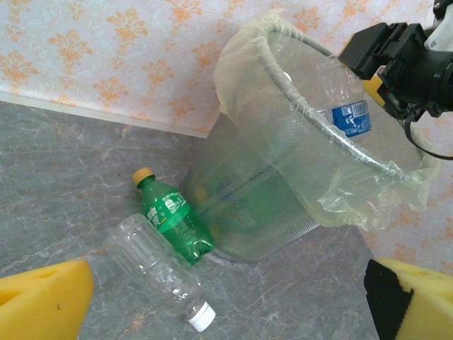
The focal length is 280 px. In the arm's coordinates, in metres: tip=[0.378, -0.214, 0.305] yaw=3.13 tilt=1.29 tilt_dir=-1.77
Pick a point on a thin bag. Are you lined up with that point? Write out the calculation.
Thin bag: pixel (375, 192)
Going straight down, the gripper lands: below the picture
Offset right in the picture ≈ 0.187 m
Offset up in the picture ≈ 0.137 m
Picture right, in the arm's axes = (cos(yaw), sin(yaw)) = (cos(3.13), sin(3.13)) = (-1.000, 0.012)
Picture up, in the arm's axes = (-sin(yaw), cos(yaw)) = (-0.012, -1.000)
Move = offset right × picture right + offset up × picture up = 0.187 × (-1.000, 0.012) + 0.137 × (-0.012, -1.000) = (-0.189, -0.135) m
Goal = tip + move = (0.378, -0.214) + (-0.189, -0.135) = (0.189, -0.349) m
Distance to move = √((-0.189)² + (-0.135)²) = 0.232 m
Lined up (within 0.02 m)? 0.232 ≥ 0.02, so no
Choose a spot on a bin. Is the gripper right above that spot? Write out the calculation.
Bin: pixel (269, 199)
Going straight down, the gripper lands: below the picture
Offset right in the picture ≈ 0.127 m
Offset up in the picture ≈ 0.166 m
Picture right, in the arm's axes = (cos(yaw), sin(yaw)) = (cos(3.13), sin(3.13)) = (-1.000, 0.012)
Picture up, in the arm's axes = (-sin(yaw), cos(yaw)) = (-0.012, -1.000)
Move = offset right × picture right + offset up × picture up = 0.127 × (-1.000, 0.012) + 0.166 × (-0.012, -1.000) = (-0.129, -0.164) m
Goal = tip + move = (0.378, -0.214) + (-0.129, -0.164) = (0.249, -0.378) m
Distance to move = √((-0.129)² + (-0.164)²) = 0.209 m
Lined up (within 0.02 m)? 0.209 ≥ 0.02, so no
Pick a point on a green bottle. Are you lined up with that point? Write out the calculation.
Green bottle: pixel (173, 223)
Going straight down, the gripper lands: below the picture
Offset right in the picture ≈ 0.055 m
Offset up in the picture ≈ 0.178 m
Picture right, in the arm's axes = (cos(yaw), sin(yaw)) = (cos(3.13), sin(3.13)) = (-1.000, 0.012)
Picture up, in the arm's axes = (-sin(yaw), cos(yaw)) = (-0.012, -1.000)
Move = offset right × picture right + offset up × picture up = 0.055 × (-1.000, 0.012) + 0.178 × (-0.012, -1.000) = (-0.057, -0.177) m
Goal = tip + move = (0.378, -0.214) + (-0.057, -0.177) = (0.321, -0.391) m
Distance to move = √((-0.057)² + (-0.177)²) = 0.186 m
Lined up (within 0.02 m)? 0.186 ≥ 0.02, so no
